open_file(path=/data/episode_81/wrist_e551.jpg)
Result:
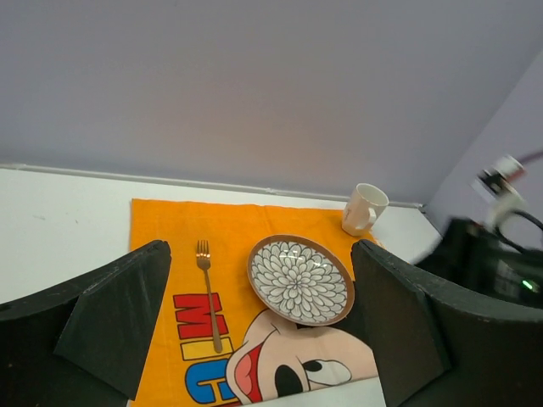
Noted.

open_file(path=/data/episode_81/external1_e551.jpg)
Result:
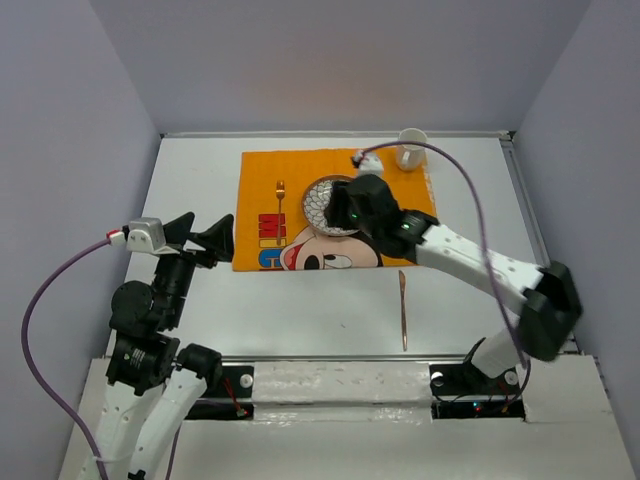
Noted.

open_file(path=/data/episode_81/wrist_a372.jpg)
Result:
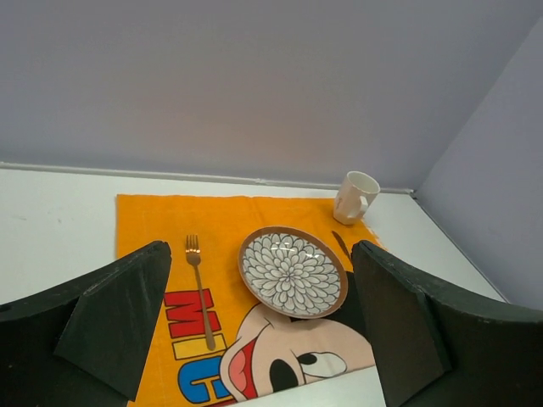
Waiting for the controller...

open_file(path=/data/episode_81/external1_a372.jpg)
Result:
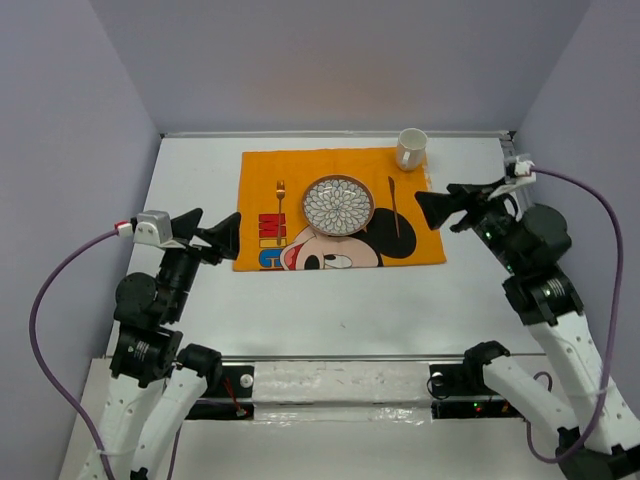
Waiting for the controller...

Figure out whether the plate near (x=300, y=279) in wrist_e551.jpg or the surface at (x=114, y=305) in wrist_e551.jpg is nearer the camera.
The surface at (x=114, y=305) in wrist_e551.jpg.

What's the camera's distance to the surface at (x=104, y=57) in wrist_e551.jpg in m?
0.578 meters.

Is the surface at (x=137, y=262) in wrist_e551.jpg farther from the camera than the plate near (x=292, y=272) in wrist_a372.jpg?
No.

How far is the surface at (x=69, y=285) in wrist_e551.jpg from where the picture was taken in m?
0.093 meters.

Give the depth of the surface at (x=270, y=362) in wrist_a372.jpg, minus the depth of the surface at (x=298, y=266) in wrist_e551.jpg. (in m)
-0.172 meters.

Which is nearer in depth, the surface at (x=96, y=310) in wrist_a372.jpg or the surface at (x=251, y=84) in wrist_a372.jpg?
The surface at (x=96, y=310) in wrist_a372.jpg.

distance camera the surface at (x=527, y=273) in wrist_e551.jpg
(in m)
0.295 meters.

